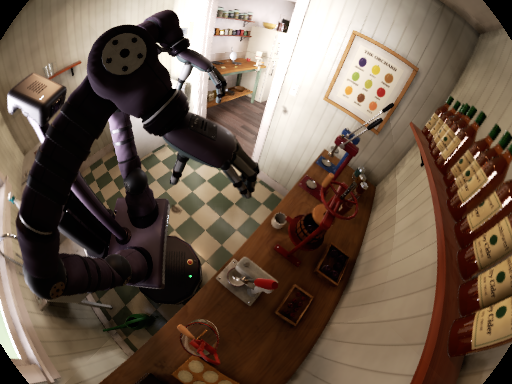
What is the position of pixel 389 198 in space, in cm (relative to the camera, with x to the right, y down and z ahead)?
(90.9, 4.4, 98.5)

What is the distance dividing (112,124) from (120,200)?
450 millimetres

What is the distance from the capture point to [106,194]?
1.70m

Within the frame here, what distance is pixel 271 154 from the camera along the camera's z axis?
1.98m

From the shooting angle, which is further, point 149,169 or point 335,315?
point 149,169

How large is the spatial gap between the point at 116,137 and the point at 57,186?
0.51m

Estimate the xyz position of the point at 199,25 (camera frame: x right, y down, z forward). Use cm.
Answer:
(-64.5, -190.0, 134.2)

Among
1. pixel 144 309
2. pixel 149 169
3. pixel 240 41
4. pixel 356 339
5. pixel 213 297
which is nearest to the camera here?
pixel 356 339

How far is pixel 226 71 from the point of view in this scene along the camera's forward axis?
7.494 feet

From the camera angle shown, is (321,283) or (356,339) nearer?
(356,339)

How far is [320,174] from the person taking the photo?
1271 millimetres

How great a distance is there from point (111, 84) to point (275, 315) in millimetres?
892

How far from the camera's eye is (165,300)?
3.566 ft

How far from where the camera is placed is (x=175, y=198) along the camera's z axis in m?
1.91

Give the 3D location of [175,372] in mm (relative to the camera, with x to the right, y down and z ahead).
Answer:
(-331, 742, 411)

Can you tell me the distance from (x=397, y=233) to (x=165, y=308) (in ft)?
5.96

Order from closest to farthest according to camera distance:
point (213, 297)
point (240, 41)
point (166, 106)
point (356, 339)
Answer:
point (166, 106), point (356, 339), point (213, 297), point (240, 41)

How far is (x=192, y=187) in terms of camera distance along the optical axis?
2.05 meters

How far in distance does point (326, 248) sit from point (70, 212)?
46.76 inches

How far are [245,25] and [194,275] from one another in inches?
159.48

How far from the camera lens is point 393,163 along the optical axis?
1160 mm

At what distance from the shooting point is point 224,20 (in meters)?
2.02

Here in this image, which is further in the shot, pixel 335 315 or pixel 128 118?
pixel 335 315
